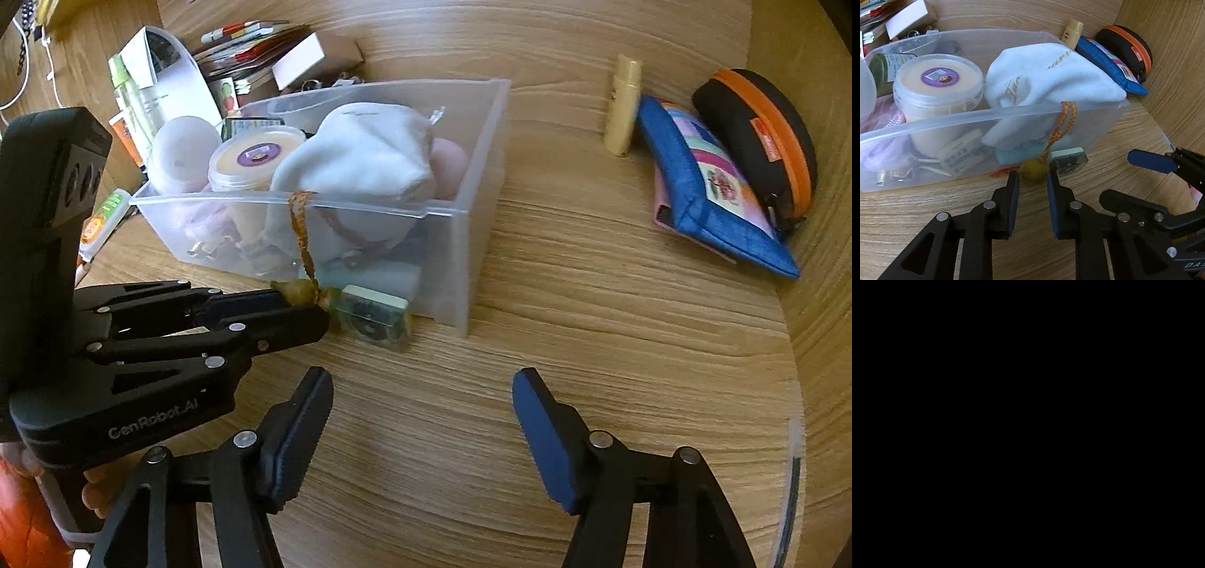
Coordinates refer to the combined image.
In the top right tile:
1. Seen from the camera, which is farther off, the blue pouch at 1109,64 or the small square charm at 1068,160?
the blue pouch
2. At what distance from the camera does the cream jar at 937,82 appear?
8.4 centimeters
3. The tan tube at 1073,31 is less than 17 centimeters from camera, true? Yes or no?
no
4. Let me know the depth of the white cloth pouch at 1050,77.
8.4 centimeters
5. Next, the distance between the yellow-green ball at 1034,171 and the blue pouch at 1109,64.
24.6 centimeters
6. Find the distance between the surface at 1042,80 and the camera.
8.3 centimeters
